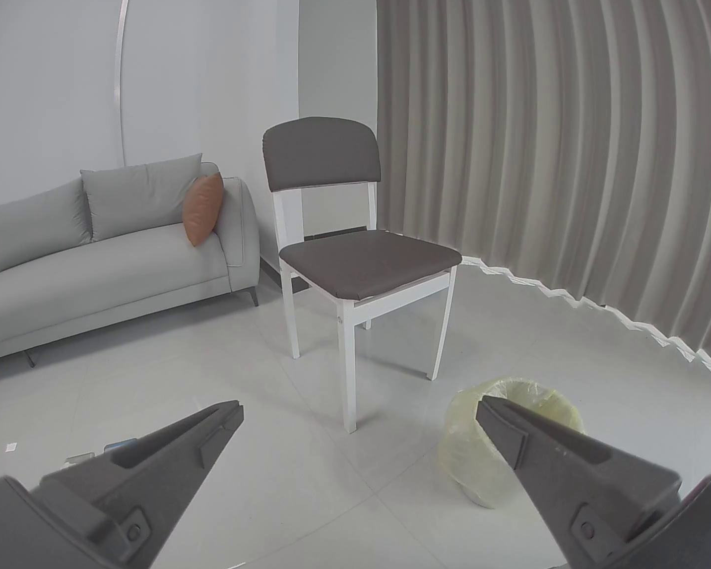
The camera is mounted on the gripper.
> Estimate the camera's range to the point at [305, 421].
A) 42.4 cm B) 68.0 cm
B) 68.0 cm
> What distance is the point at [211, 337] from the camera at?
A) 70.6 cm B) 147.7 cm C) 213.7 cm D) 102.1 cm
D) 102.1 cm
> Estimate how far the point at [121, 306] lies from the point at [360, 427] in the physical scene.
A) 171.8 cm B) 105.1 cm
B) 105.1 cm
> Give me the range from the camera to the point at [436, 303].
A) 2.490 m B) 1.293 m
B) 1.293 m
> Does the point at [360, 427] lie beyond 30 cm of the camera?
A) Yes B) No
A) Yes
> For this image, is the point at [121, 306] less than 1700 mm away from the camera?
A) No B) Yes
B) Yes
